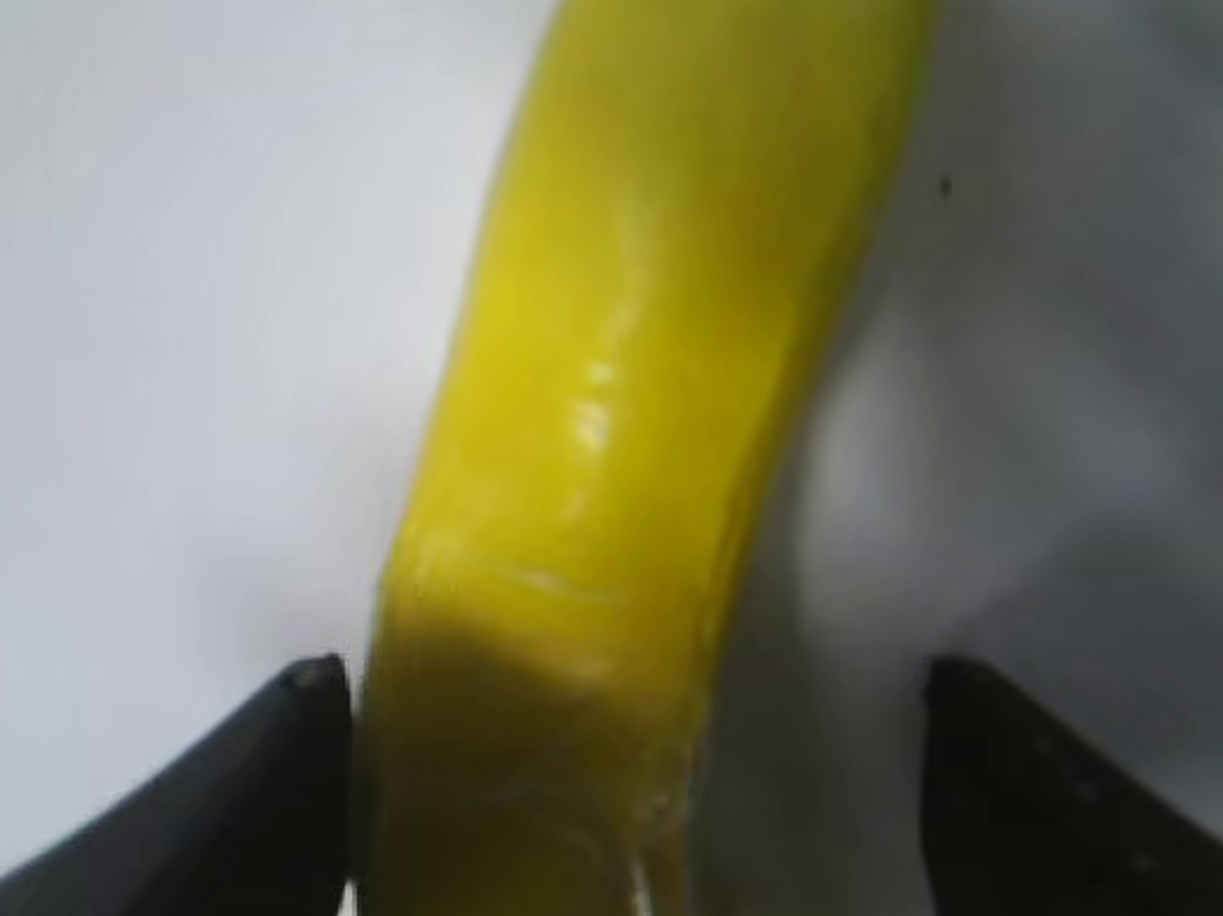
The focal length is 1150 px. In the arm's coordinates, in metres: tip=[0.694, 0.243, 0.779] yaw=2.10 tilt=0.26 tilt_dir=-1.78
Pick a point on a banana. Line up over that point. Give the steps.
Banana: pixel (703, 153)
Where the gripper would land: (640, 751)
Offset right in the picture ≈ 0.007 m
Offset up in the picture ≈ 0.060 m
Picture right, in the arm's axes = (cos(yaw), sin(yaw)) = (cos(2.10), sin(2.10)) = (-0.505, 0.863)
Picture up, in the arm's axes = (-sin(yaw), cos(yaw)) = (-0.863, -0.505)
Move = offset right × picture right + offset up × picture up = 0.007 × (-0.505, 0.863) + 0.060 × (-0.863, -0.505) = (-0.055, -0.024) m
New position = tip + move = (0.694, 0.243) + (-0.055, -0.024) = (0.639, 0.219) m
Length of the move = √((-0.055)² + (-0.024)²) = 0.060 m
Lined up to begin with (within 0.02 m)? 0.060 ≥ 0.02, so no
